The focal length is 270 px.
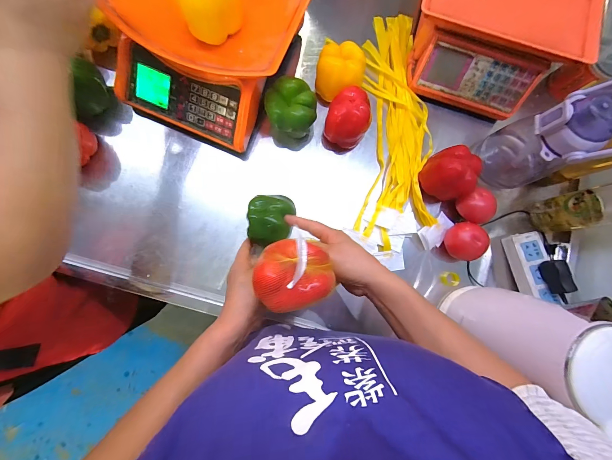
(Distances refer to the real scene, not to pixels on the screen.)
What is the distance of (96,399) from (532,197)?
1.805 meters

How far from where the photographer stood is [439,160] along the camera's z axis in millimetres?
479

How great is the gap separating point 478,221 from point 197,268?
0.511 metres

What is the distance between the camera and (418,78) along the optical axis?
0.518m

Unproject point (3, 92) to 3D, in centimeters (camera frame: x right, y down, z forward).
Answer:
(-29.6, -13.4, 26.5)

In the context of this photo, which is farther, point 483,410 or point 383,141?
point 383,141

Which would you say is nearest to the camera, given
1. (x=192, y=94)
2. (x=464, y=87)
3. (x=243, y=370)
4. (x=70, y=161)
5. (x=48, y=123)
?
(x=243, y=370)

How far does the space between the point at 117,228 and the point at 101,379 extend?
1.190 metres

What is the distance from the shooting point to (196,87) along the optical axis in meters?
0.442

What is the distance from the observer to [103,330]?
594mm

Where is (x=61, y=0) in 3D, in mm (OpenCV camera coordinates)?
(-255, -239, 281)

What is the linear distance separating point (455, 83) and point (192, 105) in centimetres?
48.4

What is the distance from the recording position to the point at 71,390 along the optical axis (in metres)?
1.219

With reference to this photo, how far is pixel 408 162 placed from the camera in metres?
0.523

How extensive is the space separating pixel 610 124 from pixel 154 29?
2.183 feet

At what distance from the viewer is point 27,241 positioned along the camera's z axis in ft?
0.868

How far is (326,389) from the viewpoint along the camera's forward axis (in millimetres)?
199

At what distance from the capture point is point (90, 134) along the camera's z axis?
0.467 meters

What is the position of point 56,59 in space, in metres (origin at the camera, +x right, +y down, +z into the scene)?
(-0.268, -0.183, 0.289)

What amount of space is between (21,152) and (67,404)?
5.004 ft

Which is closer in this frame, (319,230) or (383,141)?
(319,230)

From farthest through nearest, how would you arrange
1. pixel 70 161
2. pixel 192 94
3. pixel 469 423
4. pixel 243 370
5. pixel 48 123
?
pixel 192 94 > pixel 70 161 > pixel 48 123 > pixel 243 370 > pixel 469 423

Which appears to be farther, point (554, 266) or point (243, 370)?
point (554, 266)
